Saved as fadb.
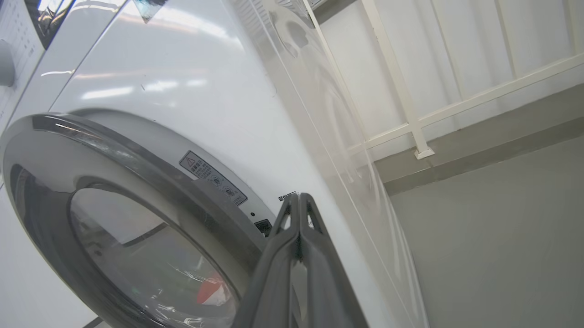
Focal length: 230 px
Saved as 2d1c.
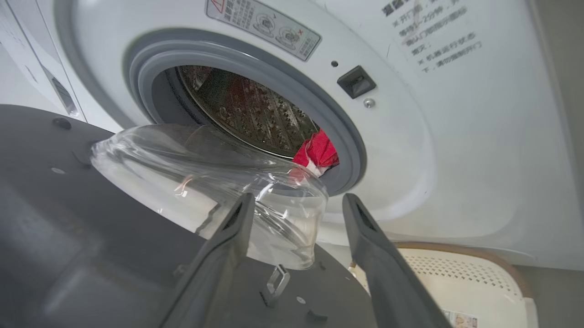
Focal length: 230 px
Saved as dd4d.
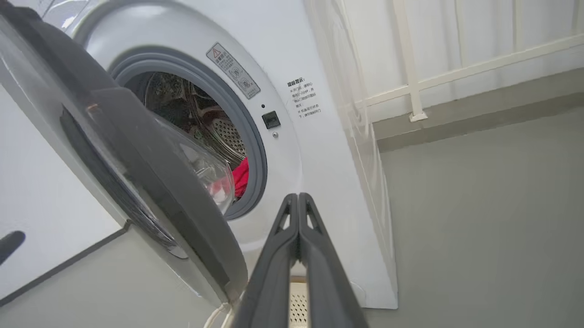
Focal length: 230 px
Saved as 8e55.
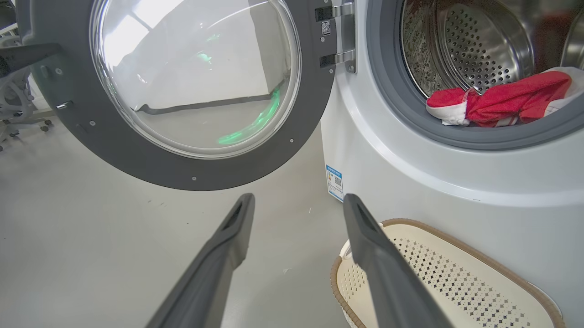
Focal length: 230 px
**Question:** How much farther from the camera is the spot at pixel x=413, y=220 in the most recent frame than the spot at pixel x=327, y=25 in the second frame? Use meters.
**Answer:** 0.300

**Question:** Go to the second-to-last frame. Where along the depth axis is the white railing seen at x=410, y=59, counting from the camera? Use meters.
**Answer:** 0.951

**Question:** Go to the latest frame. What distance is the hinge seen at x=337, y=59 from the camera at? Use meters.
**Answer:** 0.412

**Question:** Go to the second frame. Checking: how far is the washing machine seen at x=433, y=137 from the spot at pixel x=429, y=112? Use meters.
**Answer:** 0.029

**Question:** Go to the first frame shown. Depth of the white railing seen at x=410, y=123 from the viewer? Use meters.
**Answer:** 0.984

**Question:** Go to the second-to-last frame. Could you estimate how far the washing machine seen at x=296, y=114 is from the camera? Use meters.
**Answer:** 0.289

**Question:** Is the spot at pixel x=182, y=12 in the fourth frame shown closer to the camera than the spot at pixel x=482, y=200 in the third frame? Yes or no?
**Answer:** yes

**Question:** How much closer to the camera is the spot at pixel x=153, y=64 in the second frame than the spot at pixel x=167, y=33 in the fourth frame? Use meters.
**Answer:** 0.083

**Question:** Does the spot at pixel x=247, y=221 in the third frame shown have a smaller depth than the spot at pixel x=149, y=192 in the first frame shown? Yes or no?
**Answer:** no

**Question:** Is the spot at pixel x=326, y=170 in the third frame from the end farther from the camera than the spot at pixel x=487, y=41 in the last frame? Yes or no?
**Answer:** no

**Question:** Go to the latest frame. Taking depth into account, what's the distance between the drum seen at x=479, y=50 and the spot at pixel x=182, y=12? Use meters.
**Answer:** 0.668

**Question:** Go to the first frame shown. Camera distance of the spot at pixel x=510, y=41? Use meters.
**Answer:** 0.827

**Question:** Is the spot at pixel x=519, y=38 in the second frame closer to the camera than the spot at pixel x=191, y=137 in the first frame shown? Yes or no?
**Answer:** yes

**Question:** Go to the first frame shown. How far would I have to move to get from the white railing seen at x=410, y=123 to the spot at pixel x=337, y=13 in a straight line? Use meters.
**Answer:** 0.581

